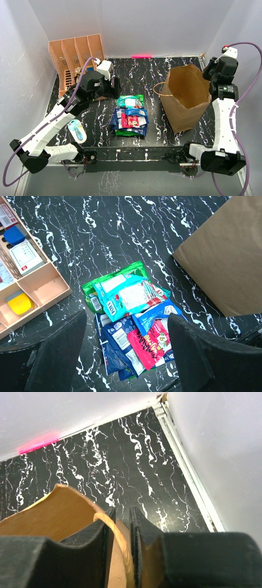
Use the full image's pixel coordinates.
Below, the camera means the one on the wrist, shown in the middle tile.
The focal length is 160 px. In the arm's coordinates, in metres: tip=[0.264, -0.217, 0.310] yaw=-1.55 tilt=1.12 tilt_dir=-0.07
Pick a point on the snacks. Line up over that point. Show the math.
Snacks: pixel (131, 318)
Spot straight below the gripper: (109, 326)
Error right in the picture ≈ 0.049 m
Error up in the picture ≈ 0.018 m
Picture right, in the arm's axes = (cos(yaw), sin(yaw)) = (cos(-1.55), sin(-1.55)) = (0.021, -1.000)
Picture up, in the arm's axes = (-sin(yaw), cos(yaw)) = (1.000, 0.021)
Move = error right · picture right + error up · picture up = 0.049 · (0.021, -1.000) + 0.018 · (1.000, 0.021) = (0.019, -0.049) m
New position = tip + move = (0.264, -0.217) + (0.019, -0.049) = (0.283, -0.266) m
Length of the move = √(0.019² + (-0.049)²) = 0.053 m
Lined up before moving (within 0.02 m)? 0.053 ≥ 0.02, so no
